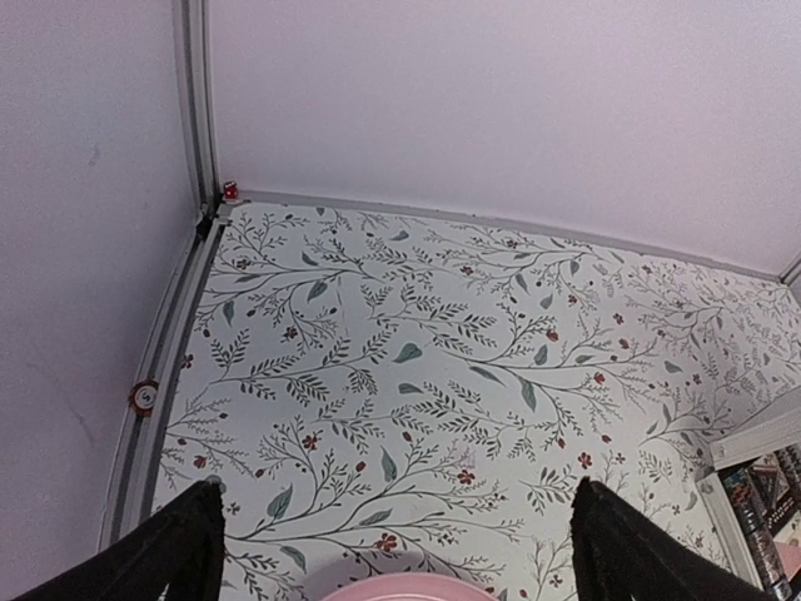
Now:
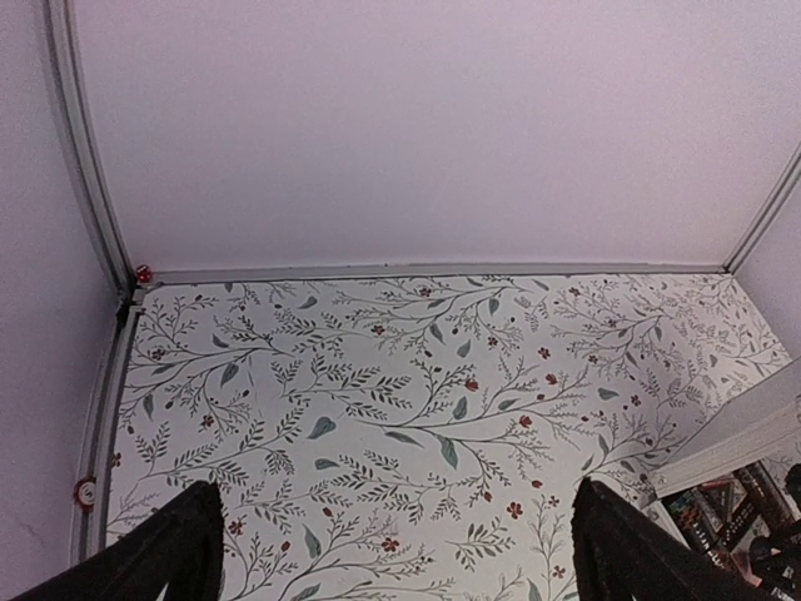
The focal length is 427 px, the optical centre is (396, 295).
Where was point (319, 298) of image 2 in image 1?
[411, 233]
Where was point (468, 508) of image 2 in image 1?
[543, 452]
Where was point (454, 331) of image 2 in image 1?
[538, 283]
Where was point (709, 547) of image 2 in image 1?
[754, 528]
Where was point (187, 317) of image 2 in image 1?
[275, 233]
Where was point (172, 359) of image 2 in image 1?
[257, 270]
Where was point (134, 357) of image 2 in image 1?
[217, 264]
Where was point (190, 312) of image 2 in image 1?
[280, 229]
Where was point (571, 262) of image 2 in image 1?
[644, 243]
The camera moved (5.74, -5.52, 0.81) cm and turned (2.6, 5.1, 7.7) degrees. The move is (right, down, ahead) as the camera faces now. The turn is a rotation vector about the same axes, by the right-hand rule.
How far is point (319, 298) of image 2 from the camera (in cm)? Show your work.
Match in image 1: (411, 233)
Lens distortion: small
With the camera's turn undone = (411, 233) rotated by (-2.6, -5.1, -7.7) degrees = (366, 254)
Parallax in x = 366 - 319 = 47 px
Pixels from centre = 366 - 396 = -30 px
Depth = (focal length · move right - pixels from centre · move ahead) / parallax = (427 · 5.74 - (-30) · 0.81) / 47 = (2450.98 - (-24.3)) / 47 = 2475.28 / 47 = 52.7 cm
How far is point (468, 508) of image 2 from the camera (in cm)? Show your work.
Match in image 1: (543, 452)
Lens distortion: too large to triangulate
Depth by eye ≈ 37.1 cm
